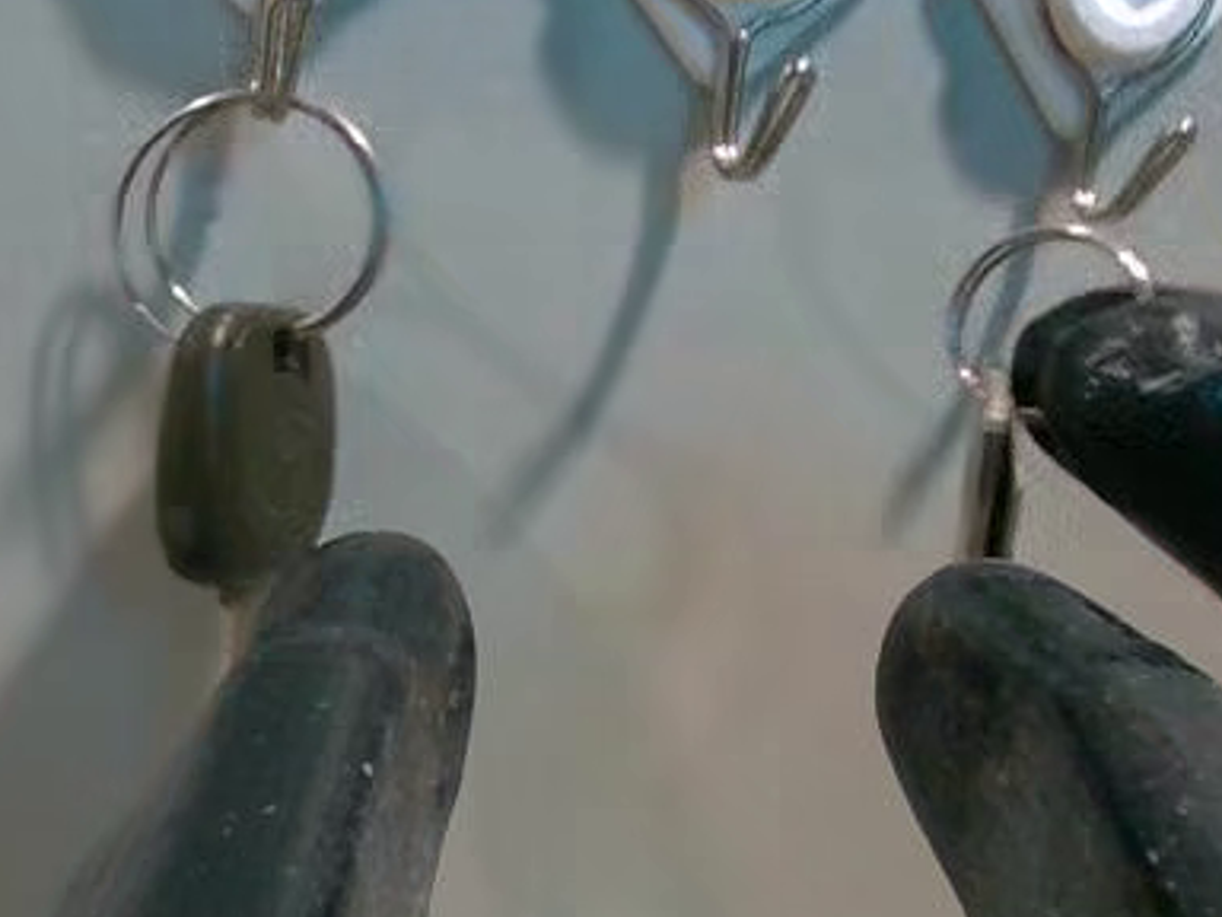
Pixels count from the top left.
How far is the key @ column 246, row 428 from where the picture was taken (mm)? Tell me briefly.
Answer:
The range from the camera to the key @ column 246, row 428 is 140 mm.
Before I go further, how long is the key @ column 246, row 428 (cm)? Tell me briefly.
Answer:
End to end, the key @ column 246, row 428 spans about 3.1 cm.
